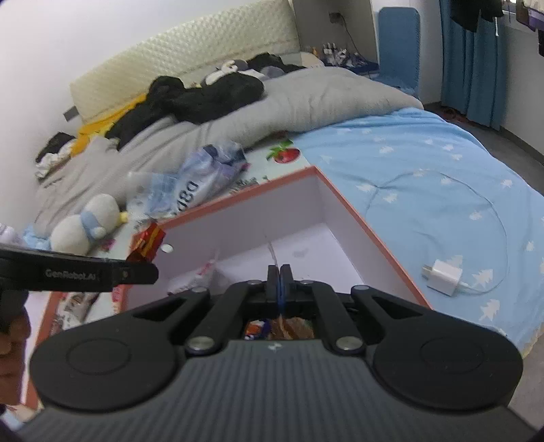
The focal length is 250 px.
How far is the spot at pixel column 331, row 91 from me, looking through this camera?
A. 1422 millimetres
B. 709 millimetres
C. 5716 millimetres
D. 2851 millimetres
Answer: B. 709 millimetres
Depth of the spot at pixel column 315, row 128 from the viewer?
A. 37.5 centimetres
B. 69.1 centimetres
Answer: B. 69.1 centimetres
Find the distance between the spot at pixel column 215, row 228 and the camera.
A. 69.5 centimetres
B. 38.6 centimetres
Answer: B. 38.6 centimetres
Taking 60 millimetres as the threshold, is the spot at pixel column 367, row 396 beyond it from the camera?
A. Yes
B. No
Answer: B. No
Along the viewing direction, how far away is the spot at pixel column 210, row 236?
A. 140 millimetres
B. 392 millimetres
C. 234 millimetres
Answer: B. 392 millimetres
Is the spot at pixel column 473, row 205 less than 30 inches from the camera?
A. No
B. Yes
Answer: B. Yes
